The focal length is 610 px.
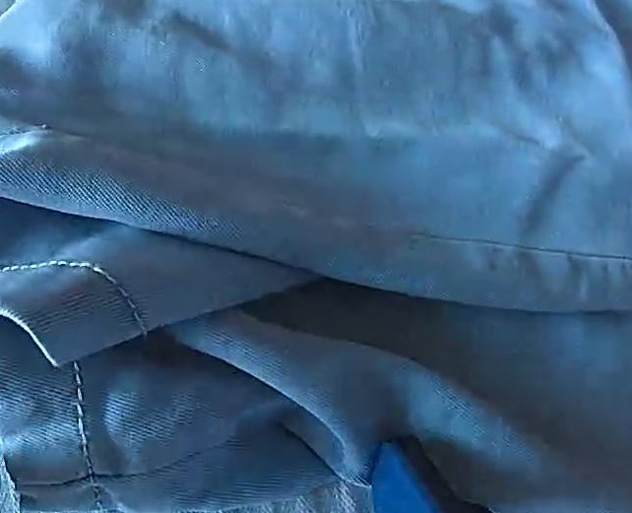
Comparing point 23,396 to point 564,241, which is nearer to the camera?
point 23,396

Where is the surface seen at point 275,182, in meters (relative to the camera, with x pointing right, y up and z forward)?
(-0.008, 0.015, 0.124)

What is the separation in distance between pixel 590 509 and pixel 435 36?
0.118 m

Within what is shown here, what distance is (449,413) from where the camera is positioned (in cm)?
11.6

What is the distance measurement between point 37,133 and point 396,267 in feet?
0.256

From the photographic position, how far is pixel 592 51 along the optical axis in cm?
15.7

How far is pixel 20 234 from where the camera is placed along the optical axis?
4.22 inches

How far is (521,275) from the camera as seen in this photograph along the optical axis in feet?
0.431

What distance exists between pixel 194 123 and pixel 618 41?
131mm

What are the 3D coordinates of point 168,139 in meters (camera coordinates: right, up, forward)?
(-0.030, 0.025, 0.123)

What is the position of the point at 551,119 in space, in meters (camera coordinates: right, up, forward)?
(0.062, 0.035, 0.145)

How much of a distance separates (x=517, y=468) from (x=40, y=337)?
0.098 m

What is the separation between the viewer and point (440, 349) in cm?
12.9

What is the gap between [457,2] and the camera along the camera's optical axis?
0.156 metres

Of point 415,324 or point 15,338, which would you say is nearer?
point 15,338

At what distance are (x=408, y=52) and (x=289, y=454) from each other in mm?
97

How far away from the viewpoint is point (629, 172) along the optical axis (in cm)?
14.2

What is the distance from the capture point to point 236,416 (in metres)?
0.108

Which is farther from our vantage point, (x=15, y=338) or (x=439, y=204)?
(x=439, y=204)

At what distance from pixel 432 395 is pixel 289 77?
7.6 cm

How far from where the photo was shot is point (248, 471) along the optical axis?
0.111 metres
